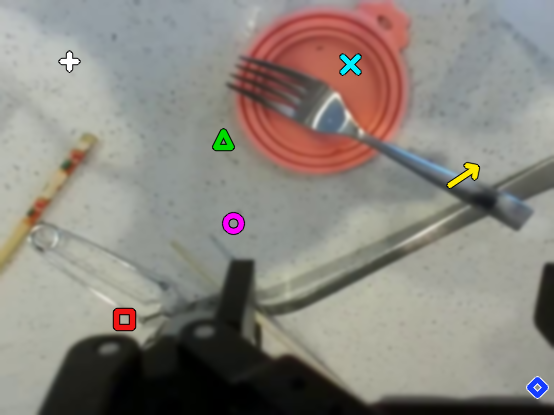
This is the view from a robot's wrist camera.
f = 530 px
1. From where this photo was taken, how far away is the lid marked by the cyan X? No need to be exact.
278 mm
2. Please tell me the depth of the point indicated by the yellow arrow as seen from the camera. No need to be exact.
313 mm
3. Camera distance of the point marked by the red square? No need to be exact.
394 mm
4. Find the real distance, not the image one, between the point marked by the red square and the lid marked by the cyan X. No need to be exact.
249 mm
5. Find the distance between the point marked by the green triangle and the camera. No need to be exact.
308 mm
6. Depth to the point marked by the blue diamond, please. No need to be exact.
434 mm
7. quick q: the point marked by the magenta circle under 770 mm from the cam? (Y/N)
Y
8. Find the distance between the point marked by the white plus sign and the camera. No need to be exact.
284 mm
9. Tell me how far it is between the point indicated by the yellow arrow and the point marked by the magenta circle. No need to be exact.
155 mm
